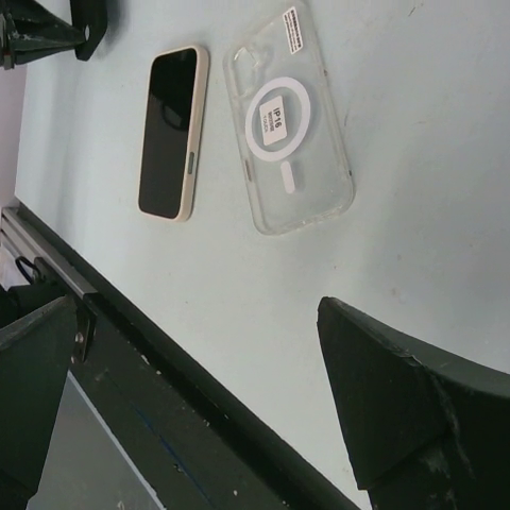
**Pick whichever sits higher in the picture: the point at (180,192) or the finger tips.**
The point at (180,192).

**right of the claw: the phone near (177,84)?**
No.

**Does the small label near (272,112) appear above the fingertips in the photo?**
Yes.

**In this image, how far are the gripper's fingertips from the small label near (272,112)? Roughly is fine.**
0.19 meters.

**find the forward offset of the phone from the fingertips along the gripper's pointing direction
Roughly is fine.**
0.26 meters.

